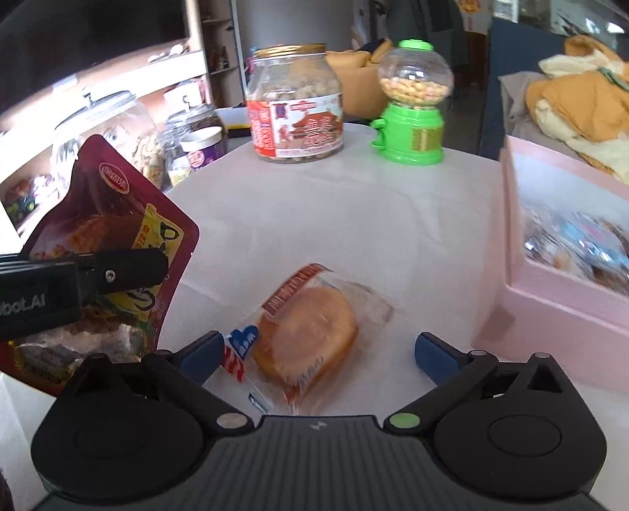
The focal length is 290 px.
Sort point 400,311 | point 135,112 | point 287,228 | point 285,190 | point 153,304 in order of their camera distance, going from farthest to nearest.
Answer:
point 135,112
point 285,190
point 287,228
point 400,311
point 153,304

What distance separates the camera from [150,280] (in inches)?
4.71

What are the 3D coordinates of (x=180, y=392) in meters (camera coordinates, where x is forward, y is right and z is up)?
(0.061, -0.034, -0.031)

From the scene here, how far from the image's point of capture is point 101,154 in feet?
0.345

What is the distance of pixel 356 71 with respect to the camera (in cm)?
122.0

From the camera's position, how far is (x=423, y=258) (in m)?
0.199

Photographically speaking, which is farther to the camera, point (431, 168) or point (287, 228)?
point (431, 168)

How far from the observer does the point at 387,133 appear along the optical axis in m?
0.314

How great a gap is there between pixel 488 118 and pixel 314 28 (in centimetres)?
307.9

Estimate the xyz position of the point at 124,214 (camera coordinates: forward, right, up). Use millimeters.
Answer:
(120, -96, 24)

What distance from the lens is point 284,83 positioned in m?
0.277

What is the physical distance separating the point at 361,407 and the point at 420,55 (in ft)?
1.087

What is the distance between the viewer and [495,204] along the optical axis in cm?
21.7

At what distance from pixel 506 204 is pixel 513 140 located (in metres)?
0.114

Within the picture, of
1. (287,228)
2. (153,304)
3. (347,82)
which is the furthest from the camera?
(347,82)

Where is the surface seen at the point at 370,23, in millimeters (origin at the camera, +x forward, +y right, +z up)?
(4006, 961, 4463)

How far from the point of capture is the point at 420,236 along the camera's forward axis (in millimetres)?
218

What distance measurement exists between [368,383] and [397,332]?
0.036m

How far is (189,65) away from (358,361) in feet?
7.691

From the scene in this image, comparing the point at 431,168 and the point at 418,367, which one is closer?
the point at 418,367

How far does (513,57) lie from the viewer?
2.938 feet

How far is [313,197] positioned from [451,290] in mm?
152

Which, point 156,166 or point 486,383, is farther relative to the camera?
point 156,166
